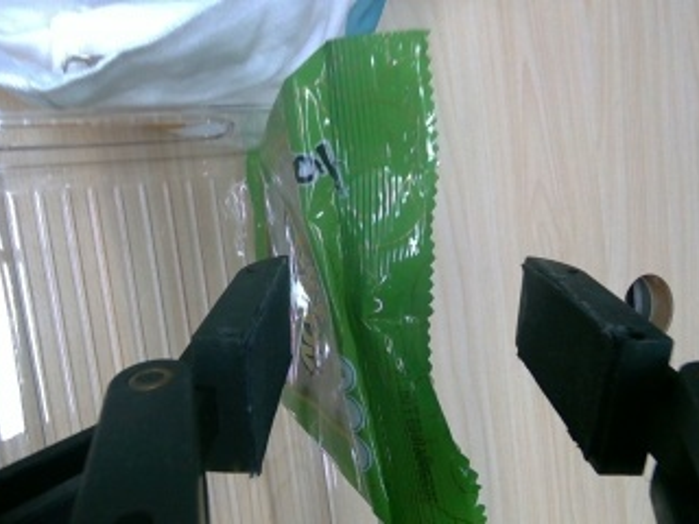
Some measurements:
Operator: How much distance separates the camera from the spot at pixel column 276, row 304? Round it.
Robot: 3 inches
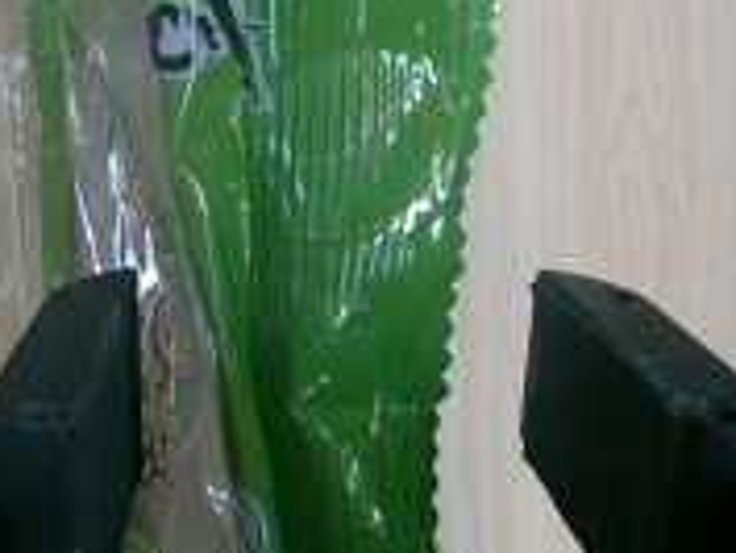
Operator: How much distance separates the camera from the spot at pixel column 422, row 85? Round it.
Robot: 3 inches
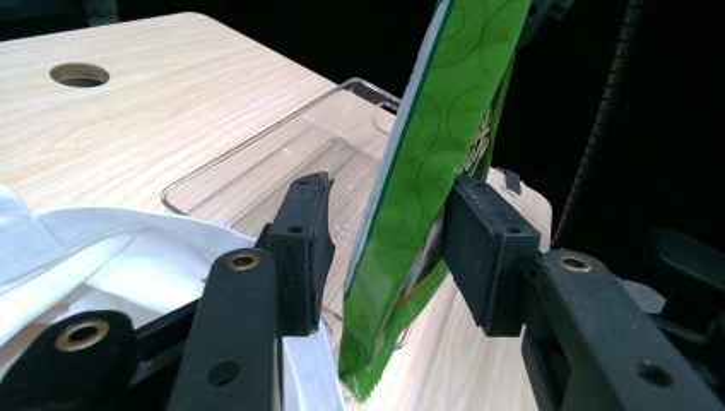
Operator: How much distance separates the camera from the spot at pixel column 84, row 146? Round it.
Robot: 12 inches
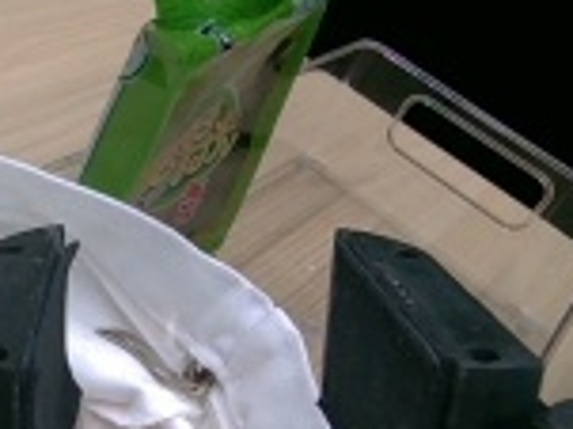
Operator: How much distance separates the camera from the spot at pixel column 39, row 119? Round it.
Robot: 16 inches
